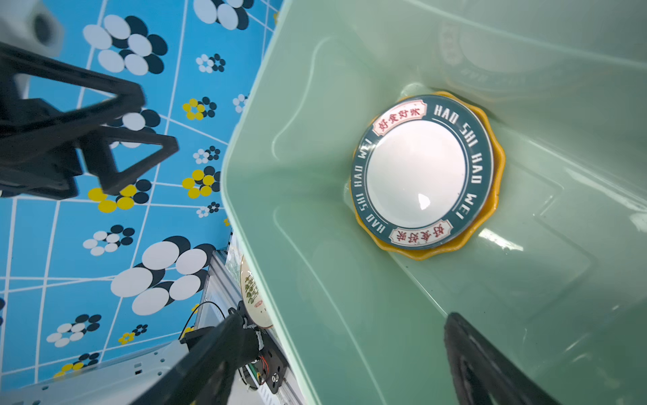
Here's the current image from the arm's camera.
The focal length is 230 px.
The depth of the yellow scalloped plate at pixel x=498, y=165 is 22.4cm.
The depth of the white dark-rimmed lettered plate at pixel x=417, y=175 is 26.6cm.
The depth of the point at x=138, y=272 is 56.5cm.
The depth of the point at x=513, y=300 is 22.7cm.
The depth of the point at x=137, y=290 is 57.6cm.
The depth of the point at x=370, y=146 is 30.9cm.
